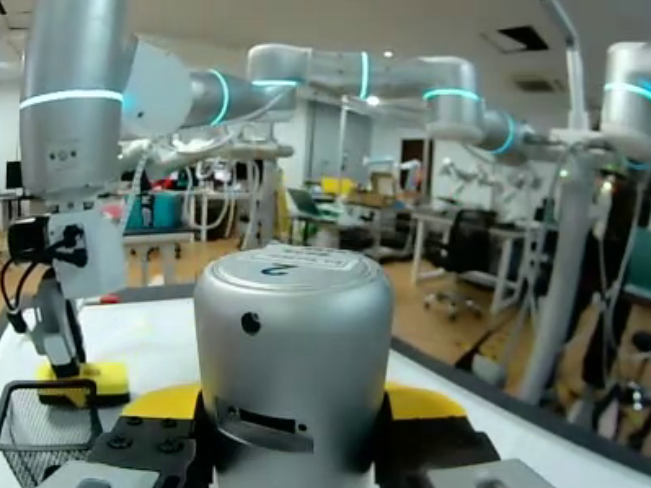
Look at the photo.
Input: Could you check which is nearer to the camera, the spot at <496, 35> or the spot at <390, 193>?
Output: The spot at <496, 35>.
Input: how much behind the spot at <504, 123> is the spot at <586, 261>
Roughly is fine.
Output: 12 in.
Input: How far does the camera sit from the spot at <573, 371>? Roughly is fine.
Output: 73 in.
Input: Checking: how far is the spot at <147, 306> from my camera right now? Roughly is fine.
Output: 23 in.
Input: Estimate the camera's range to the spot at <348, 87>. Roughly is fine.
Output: 27 in.
